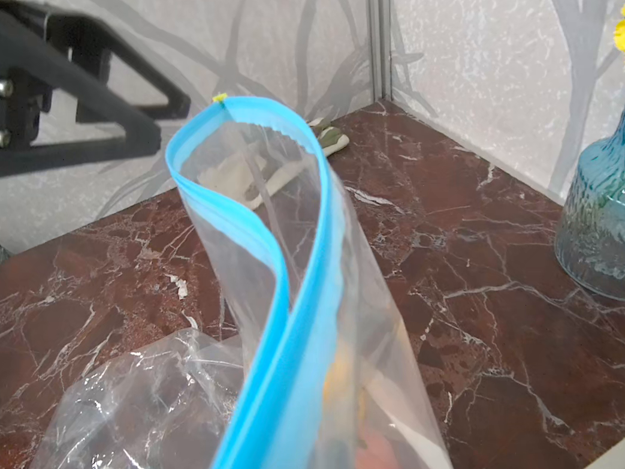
range the point at <163, 349> to the point at <609, 69> (centimeters)	56.8
depth of the point at <574, 77> (centimeters)	47.4
the point at <609, 69> observed depth (centimeters)	43.7
